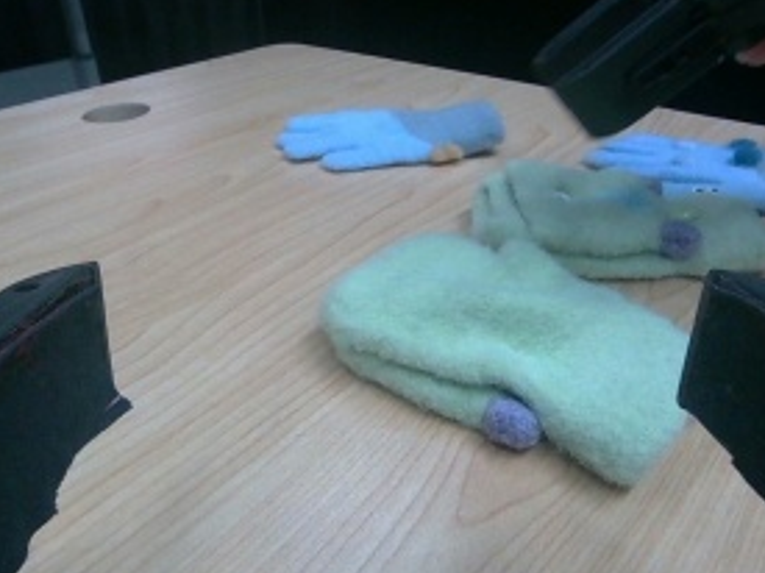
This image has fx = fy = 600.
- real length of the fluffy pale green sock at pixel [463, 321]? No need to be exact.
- About 10 cm, I think.
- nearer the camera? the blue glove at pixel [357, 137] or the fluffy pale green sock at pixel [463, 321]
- The fluffy pale green sock is closer to the camera.
